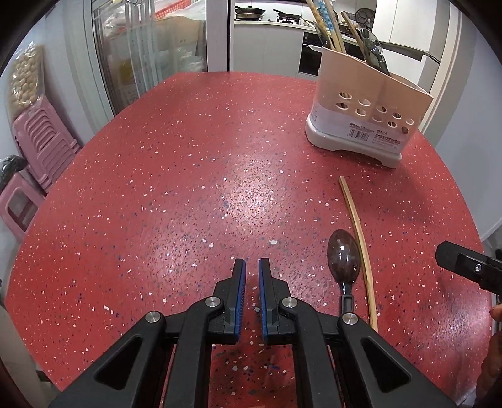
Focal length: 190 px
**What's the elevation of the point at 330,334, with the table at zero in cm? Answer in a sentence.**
Its height is 6.5 cm.

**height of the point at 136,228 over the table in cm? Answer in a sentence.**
Its height is 0.0 cm.

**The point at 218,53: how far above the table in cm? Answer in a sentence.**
It's 5.8 cm up.

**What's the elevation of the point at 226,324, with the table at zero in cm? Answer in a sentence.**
Its height is 5.9 cm.

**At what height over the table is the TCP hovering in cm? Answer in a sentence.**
I'd estimate 1.5 cm.

